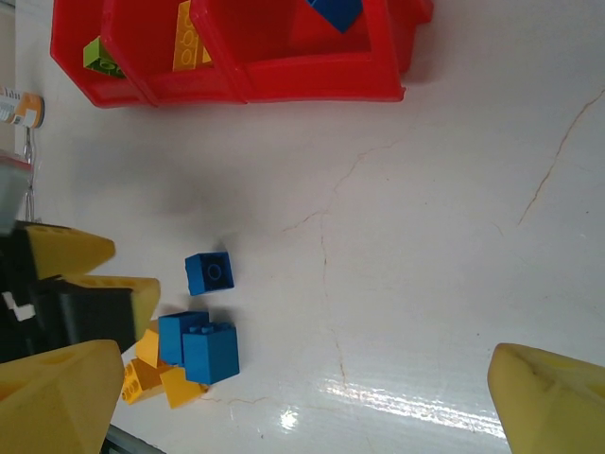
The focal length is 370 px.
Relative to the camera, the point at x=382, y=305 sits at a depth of 23.5 cm.
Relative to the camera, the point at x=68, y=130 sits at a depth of 53.0 cm.
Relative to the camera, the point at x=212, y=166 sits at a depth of 33.7 cm.
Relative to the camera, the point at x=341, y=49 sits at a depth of 25.3 cm.
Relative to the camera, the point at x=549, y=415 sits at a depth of 7.3 cm.
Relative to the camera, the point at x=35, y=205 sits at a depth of 60.4 cm.
